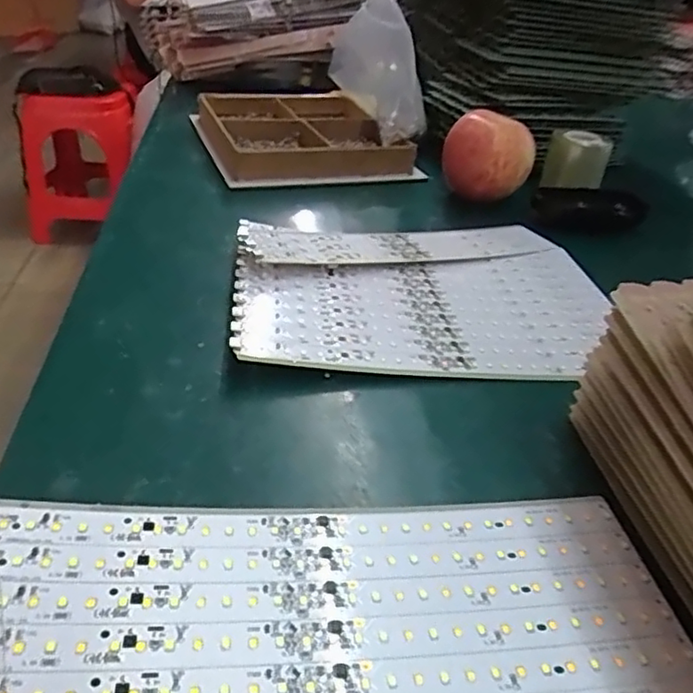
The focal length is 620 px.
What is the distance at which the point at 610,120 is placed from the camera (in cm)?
73.0

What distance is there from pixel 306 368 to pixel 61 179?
1969mm

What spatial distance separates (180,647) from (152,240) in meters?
0.35

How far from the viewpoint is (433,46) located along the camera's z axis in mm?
834

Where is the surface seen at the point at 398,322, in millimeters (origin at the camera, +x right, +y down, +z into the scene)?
(36, -16, 421)

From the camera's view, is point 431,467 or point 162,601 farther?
point 431,467

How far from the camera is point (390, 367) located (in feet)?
1.25

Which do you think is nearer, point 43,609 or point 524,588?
point 43,609

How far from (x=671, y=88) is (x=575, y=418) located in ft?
3.30

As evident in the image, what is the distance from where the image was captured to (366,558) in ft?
0.88

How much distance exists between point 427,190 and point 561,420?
379 mm

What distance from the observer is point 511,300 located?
0.47 m

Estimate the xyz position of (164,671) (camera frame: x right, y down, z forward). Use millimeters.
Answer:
(-64, 114, 217)

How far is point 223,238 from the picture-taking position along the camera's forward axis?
521 mm

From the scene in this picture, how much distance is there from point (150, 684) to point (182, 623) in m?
0.02

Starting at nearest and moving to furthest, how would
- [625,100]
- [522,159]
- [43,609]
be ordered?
[43,609]
[522,159]
[625,100]

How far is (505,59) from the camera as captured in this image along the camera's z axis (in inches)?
26.39

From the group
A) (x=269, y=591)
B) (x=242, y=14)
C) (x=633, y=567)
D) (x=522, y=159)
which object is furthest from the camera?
(x=242, y=14)

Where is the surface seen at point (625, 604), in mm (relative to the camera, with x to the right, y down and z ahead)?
(118, 109, 261)

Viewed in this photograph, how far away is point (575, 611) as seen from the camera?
256 mm

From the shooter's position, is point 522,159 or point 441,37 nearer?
point 522,159

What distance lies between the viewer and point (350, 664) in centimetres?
22.9

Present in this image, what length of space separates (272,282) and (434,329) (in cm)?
11.8
